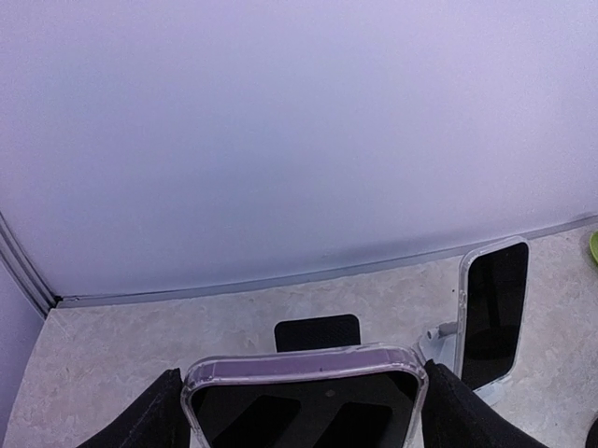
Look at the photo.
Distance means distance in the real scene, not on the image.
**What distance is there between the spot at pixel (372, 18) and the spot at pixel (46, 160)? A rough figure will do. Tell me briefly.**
Roughly 428 mm.

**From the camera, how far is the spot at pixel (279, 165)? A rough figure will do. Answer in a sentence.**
It's about 386 mm away.

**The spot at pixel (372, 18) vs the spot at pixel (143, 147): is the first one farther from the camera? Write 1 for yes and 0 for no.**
0

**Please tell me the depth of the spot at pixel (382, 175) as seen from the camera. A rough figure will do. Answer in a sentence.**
The spot at pixel (382, 175) sits about 409 mm away.

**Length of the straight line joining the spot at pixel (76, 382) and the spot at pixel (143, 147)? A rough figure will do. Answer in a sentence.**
That's roughly 317 mm.

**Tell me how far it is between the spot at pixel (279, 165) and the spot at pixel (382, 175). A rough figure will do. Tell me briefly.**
Close to 131 mm.

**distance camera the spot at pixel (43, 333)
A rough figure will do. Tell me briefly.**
Estimated at 389 mm.

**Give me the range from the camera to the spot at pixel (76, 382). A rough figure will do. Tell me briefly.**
Around 327 mm.

